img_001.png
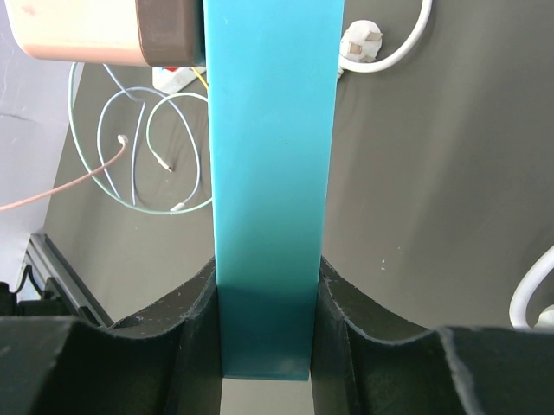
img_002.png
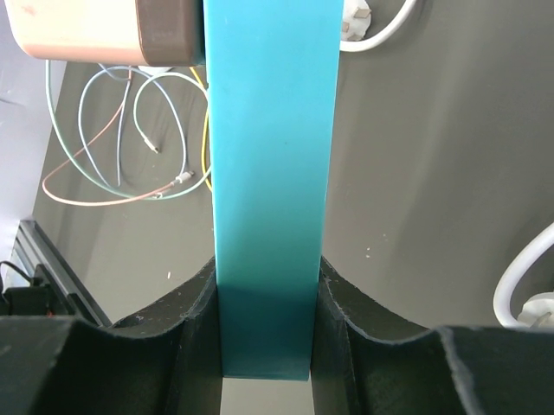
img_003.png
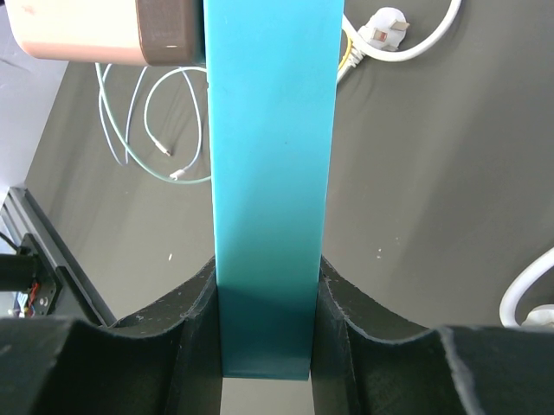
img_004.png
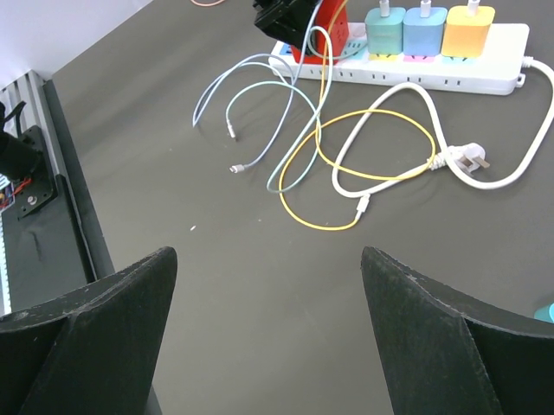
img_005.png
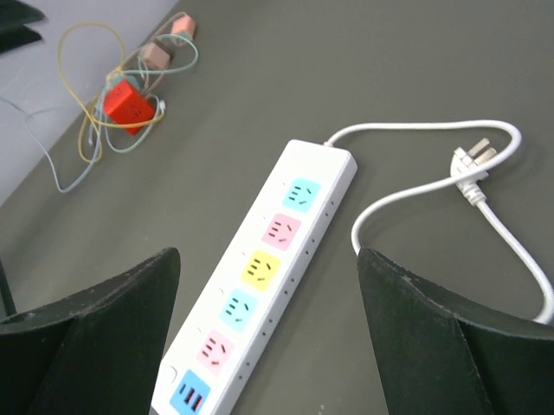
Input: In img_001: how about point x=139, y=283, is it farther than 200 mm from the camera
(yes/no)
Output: yes
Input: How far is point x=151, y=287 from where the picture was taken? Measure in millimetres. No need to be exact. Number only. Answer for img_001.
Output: 441
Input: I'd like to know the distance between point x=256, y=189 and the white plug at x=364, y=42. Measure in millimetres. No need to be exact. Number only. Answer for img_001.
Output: 222
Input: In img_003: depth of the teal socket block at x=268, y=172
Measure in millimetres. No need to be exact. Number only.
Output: 88
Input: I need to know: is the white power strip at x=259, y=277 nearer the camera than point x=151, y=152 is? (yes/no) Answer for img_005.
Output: yes
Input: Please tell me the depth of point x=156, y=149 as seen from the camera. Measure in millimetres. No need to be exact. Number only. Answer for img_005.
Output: 541
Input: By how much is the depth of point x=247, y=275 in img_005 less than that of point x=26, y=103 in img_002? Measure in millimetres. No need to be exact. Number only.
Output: 405
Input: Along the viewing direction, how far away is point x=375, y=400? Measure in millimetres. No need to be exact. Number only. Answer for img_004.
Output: 290
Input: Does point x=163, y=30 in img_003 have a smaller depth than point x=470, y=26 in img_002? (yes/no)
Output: yes
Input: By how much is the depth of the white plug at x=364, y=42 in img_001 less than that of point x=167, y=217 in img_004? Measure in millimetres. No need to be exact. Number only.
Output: 188
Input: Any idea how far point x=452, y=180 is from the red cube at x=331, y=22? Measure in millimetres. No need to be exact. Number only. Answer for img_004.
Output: 224
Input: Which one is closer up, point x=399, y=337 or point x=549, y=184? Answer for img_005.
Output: point x=399, y=337
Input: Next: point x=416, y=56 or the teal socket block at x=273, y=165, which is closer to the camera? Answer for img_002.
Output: teal socket block at x=273, y=165
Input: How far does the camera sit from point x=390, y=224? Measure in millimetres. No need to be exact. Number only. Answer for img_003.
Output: 249
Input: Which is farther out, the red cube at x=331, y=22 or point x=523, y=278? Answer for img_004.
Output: red cube at x=331, y=22
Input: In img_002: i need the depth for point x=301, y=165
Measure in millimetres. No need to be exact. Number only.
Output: 87
